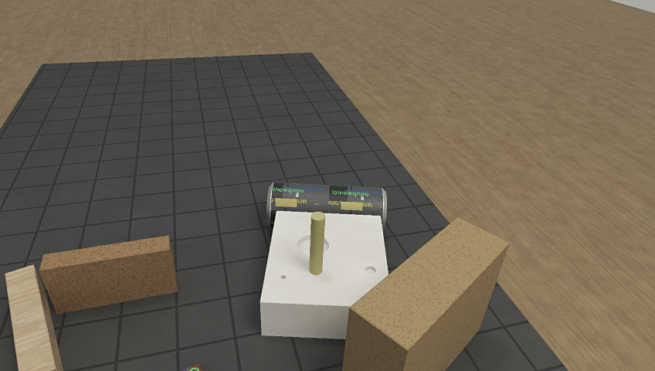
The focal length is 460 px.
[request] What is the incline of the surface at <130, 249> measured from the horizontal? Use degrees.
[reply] 0
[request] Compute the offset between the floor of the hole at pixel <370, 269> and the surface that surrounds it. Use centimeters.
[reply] 0.4
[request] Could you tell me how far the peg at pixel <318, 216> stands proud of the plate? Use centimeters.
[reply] 6.3
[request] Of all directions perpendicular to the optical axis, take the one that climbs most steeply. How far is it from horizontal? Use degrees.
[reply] 56
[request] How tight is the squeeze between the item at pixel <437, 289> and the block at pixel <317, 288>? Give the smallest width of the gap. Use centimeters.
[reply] 0.7
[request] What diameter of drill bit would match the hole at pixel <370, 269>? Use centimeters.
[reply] 1.0
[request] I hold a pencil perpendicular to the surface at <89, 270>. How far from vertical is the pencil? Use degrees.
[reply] 90
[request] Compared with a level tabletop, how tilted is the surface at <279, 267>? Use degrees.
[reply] 0
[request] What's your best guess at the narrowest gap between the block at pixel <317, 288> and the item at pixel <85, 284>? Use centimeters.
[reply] 8.8
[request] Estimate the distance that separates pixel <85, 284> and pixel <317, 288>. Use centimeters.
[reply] 20.9
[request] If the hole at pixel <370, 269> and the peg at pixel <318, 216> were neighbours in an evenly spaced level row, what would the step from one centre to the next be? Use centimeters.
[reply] 5.1
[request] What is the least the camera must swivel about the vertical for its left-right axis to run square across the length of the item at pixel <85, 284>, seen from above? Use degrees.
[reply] 71
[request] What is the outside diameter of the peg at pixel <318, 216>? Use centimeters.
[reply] 1.2
